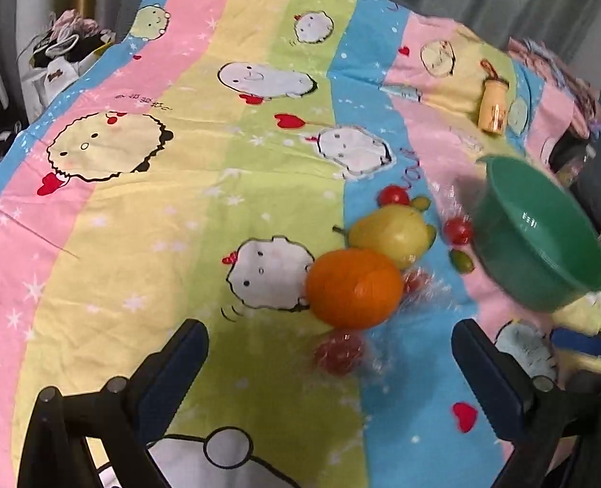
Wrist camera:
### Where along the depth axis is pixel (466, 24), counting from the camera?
Relative to the camera, pixel (466, 24) sits at a depth of 771 millimeters.

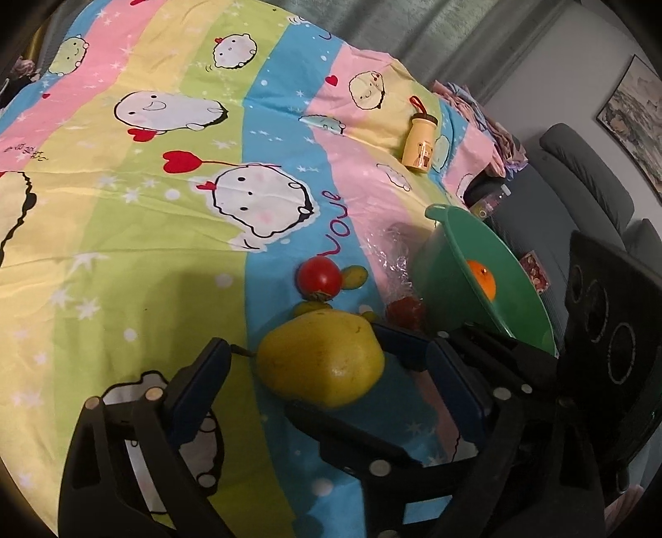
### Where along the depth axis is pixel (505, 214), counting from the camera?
Relative to the camera, pixel (505, 214) sits at a depth of 687 millimeters.

